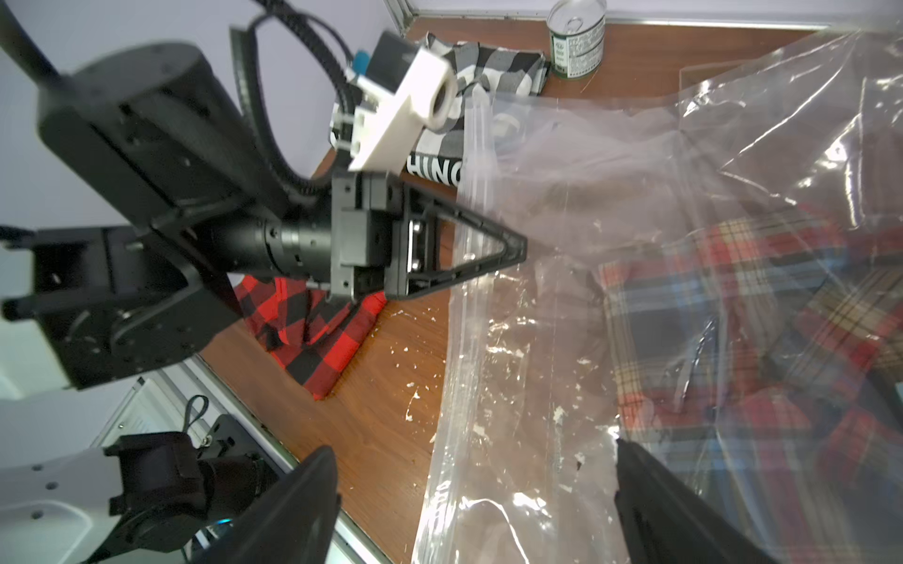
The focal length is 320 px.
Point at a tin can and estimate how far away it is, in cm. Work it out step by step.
Pixel: (575, 22)
Edges: (550, 39), (603, 39)
Size in the image = 603 − 550 = 53 px
Physical size ≈ 7.6 cm
Depth = focal length × physical size / size in the image = 320 × 7.6 / 53 = 45.9 cm
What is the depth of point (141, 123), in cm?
14.0
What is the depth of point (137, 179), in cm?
15.2
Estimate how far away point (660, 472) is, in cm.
7.6
